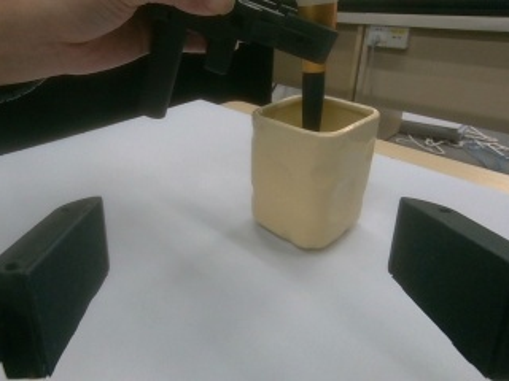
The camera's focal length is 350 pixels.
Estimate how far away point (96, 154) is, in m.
0.49
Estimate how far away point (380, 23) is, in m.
1.44
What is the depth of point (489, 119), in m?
1.36
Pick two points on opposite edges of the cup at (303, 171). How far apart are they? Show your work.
Physical size: about 9.5 cm
Opposite edges: (252, 169), (368, 175)
Size in pixels = sqrt((368 - 252)^2 + (175 - 169)^2) = 116 px
